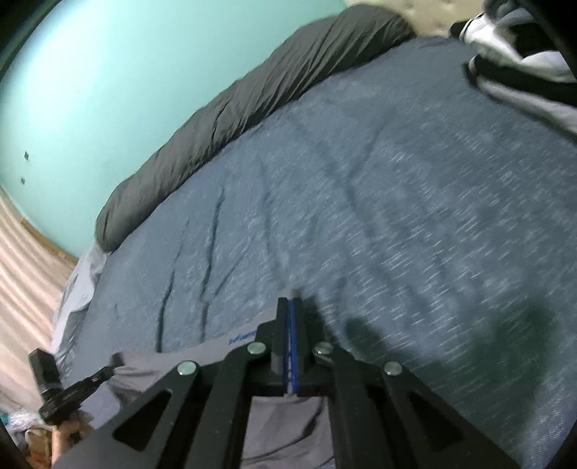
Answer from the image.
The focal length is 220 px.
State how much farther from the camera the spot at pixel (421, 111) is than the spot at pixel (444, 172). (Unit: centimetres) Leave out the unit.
6.6
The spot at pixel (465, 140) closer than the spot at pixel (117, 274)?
Yes.
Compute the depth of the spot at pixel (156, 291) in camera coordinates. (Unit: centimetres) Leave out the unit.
37.4
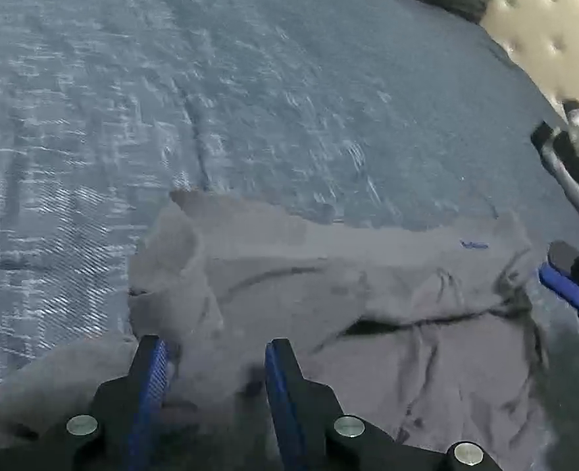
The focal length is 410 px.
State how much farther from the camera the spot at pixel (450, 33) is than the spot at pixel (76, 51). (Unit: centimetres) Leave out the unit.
57.0
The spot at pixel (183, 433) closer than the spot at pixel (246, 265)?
Yes.
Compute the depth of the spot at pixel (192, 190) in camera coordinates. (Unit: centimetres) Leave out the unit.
18.2
